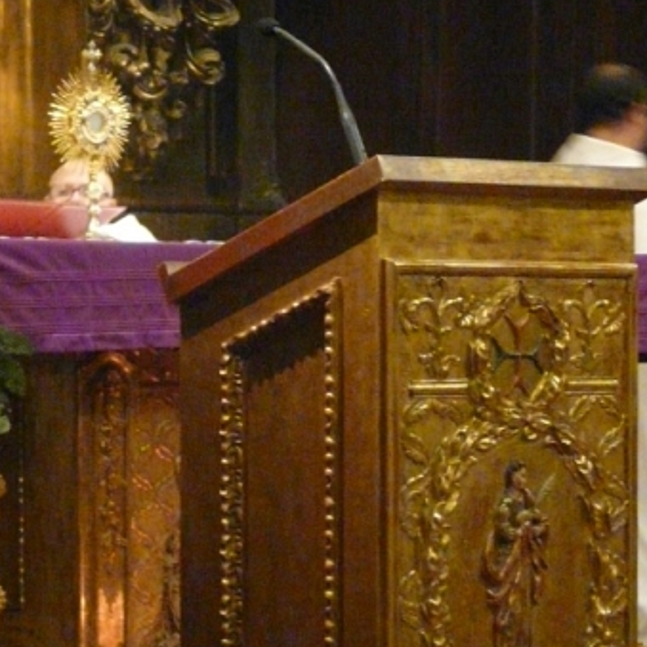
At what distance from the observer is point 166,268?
7683mm

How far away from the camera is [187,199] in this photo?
59.5 feet

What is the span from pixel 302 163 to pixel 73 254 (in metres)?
7.54

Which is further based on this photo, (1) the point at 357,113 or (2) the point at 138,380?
(1) the point at 357,113

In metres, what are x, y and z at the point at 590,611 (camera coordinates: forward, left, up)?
(7.70, -0.37, -0.39)

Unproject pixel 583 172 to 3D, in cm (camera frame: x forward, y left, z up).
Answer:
(753, -35, 20)

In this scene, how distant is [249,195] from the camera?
1848 cm

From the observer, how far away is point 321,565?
7294mm

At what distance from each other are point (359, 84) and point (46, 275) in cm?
768

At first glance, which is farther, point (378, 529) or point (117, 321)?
point (117, 321)

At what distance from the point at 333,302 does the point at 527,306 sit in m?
0.35

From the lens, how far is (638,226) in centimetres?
1562

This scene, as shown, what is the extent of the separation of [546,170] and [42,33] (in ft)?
32.9

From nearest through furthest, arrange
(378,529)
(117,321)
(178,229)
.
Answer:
1. (378,529)
2. (117,321)
3. (178,229)

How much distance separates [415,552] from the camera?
7237 mm

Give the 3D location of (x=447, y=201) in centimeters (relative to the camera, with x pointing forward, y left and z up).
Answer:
(728, -16, 16)

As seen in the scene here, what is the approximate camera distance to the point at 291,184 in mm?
19432

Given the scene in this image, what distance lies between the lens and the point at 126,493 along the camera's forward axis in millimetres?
12116

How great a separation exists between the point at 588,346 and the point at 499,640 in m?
0.45

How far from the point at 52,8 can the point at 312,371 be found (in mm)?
10139

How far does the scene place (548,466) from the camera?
7.58 m

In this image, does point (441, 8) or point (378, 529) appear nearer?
point (378, 529)

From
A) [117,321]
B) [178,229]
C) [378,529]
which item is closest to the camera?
[378,529]
